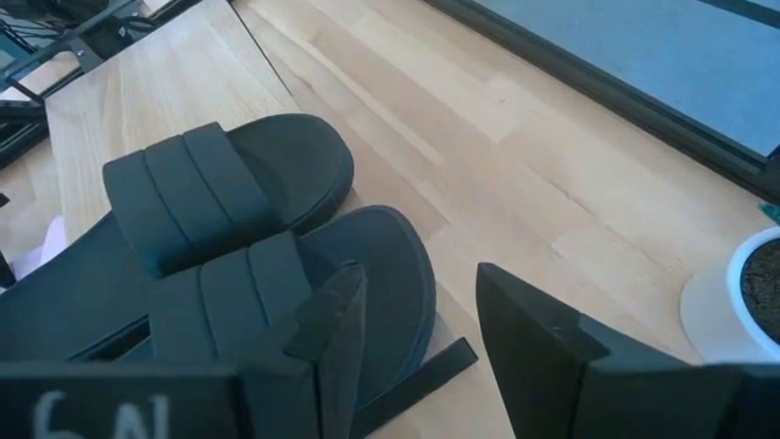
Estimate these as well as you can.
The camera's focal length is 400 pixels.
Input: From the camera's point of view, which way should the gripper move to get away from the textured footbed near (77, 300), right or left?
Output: right
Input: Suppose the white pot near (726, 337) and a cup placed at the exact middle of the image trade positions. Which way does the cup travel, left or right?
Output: right
